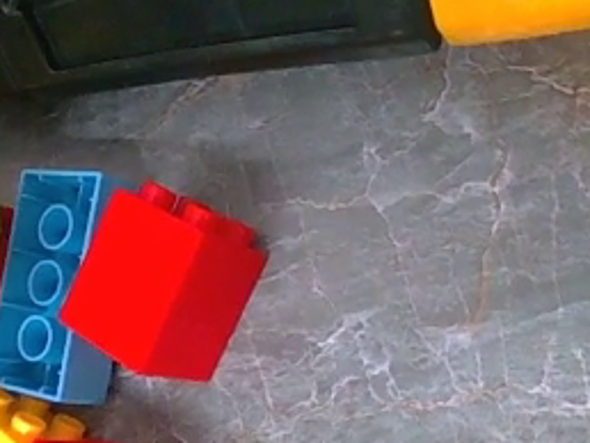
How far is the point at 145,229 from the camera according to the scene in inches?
8.71

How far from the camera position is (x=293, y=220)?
23.8cm

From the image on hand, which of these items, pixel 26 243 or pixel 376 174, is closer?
pixel 376 174

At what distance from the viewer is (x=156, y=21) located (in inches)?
8.82

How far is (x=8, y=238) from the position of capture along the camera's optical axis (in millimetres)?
269

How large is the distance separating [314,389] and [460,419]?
38 mm

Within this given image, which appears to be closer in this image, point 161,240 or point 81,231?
point 161,240

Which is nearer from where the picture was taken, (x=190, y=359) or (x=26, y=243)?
(x=190, y=359)

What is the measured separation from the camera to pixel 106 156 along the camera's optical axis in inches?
10.84

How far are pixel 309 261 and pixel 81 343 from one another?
6.6 cm

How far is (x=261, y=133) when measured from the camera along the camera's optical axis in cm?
24.9

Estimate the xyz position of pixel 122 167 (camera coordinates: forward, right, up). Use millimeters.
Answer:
(271, -53, 16)

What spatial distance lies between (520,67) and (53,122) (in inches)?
5.85

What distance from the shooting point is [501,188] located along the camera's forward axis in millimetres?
213

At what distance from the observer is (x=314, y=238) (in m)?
0.233

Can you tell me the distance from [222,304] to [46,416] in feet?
0.214

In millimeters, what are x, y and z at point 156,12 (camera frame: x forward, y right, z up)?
(222, -34, 50)

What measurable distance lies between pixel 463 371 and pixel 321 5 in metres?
0.087

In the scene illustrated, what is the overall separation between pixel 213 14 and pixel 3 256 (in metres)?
0.098

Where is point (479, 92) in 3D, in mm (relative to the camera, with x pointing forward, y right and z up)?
(221, 42, 30)

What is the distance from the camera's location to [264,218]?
0.242 meters
